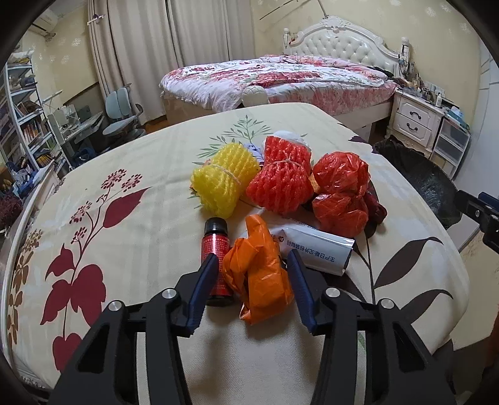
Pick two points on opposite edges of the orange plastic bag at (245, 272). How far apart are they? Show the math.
Real size ≈ 3.6 cm
Edge pixels: (225, 280), (279, 259)
Apparent size = √((279 − 225)² + (280 − 259)²) = 58 px
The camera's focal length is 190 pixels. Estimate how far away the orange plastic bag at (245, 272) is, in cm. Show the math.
Distance from the camera = focal length × real size ÷ apparent size = 190 × 3.6 ÷ 58 = 11.8 cm
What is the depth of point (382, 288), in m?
0.119
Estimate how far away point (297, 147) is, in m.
0.151
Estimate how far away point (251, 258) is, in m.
0.110
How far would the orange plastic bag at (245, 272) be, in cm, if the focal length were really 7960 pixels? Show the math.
Distance from the camera = focal length × real size ÷ apparent size = 7960 × 3.6 ÷ 58 = 494.1 cm
